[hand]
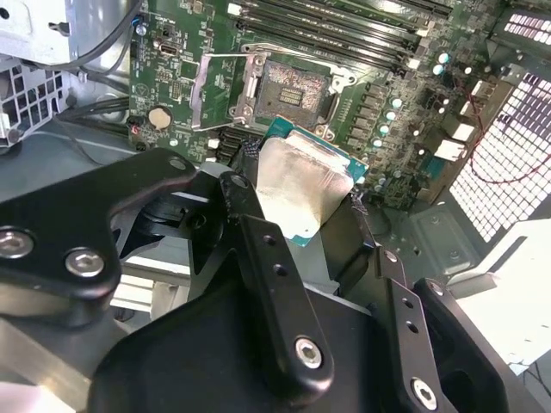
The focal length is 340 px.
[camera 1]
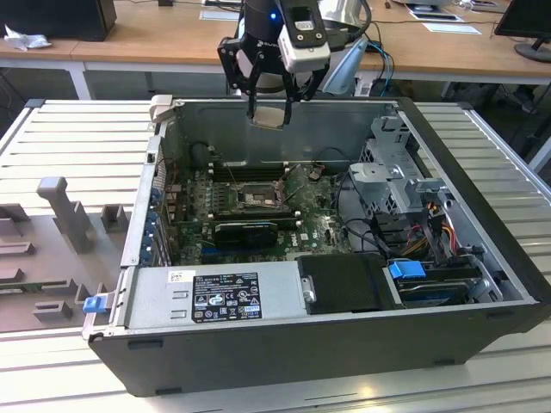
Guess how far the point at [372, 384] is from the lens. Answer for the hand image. 2.8 inches.
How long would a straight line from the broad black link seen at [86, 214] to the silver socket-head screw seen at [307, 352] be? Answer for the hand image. 2.0 inches.
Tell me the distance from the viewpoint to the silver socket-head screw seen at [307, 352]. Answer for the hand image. 2.4 inches.
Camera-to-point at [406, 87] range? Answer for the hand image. 11.8 inches.
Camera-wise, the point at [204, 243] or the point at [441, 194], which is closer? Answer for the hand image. The point at [204, 243].
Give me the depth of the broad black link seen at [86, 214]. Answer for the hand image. 2.8 inches.
